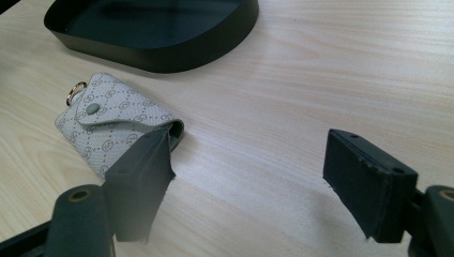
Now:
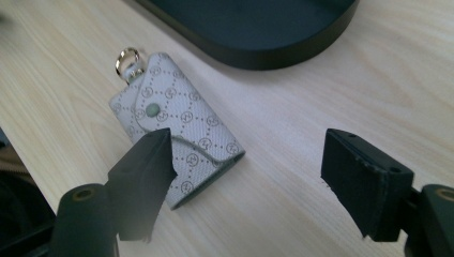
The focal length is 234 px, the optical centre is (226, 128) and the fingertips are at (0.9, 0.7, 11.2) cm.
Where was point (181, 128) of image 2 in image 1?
[118, 113]
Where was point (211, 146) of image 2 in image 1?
[146, 118]
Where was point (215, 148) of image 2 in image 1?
[150, 118]
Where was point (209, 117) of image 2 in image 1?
[145, 101]
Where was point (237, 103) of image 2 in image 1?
[175, 95]
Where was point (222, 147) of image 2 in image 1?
[156, 117]
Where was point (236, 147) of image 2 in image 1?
[170, 116]
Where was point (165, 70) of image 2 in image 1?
[106, 80]
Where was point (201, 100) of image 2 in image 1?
[139, 93]
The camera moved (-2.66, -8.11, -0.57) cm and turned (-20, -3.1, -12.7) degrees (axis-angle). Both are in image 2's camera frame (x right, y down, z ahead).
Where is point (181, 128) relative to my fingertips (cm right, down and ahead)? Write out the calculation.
In image 1: (118, 113)
Lens distortion: small
Corrected for the turn = (118, 113) rotated by (20, 3.1, 12.7) degrees = (138, 2)
Shift in y = 2 - 128 = -126 px
Pixels from centre = 2 - 128 = -126 px
Depth = (focal length * move down - pixels from centre * move ahead) / shift = (234 * (-8.11) - (-126) * (-0.57)) / (-126) = (-1897.74 - 71.82) / (-126) = -1969.56 / (-126) = 15.6 cm
Right of the camera = (x - centre x) * depth / focal length = (181 - 226) * 15.6 / 234 = -3.0 cm
Down from the camera = (y - centre y) * depth / focal length = (128 - 128) * 15.6 / 234 = 0.0 cm
From the fingertips = (right, down, depth) - fingertips = (-3.0, 0.0, 15.6) - (0.9, 0.7, 11.2) = (-3.9, -0.7, 4.4) cm
If I closed now, would that point be between the fingertips? no
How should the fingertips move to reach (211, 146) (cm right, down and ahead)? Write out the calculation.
In image 1: (146, 118)
Lens distortion: small
Corrected for the turn = (146, 118) rotated by (20, 3.1, 12.7) degrees = (167, 15)
Shift in y = 15 - 146 = -131 px
Pixels from centre = 15 - 128 = -113 px
Depth = (focal length * move down - pixels from centre * move ahead) / shift = (234 * (-8.11) - (-113) * (-0.57)) / (-131) = (-1897.74 - 64.41) / (-131) = -1962.15 / (-131) = 15.0 cm
Right of the camera = (x - centre x) * depth / focal length = (211 - 226) * 15.0 / 234 = -1.0 cm
Down from the camera = (y - centre y) * depth / focal length = (146 - 128) * 15.0 / 234 = 1.2 cm
From the fingertips = (right, down, depth) - fingertips = (-1.0, 1.2, 15.0) - (0.9, 0.7, 11.2) = (-1.9, 0.5, 3.8) cm
If I closed now, would that point be between the fingertips? no
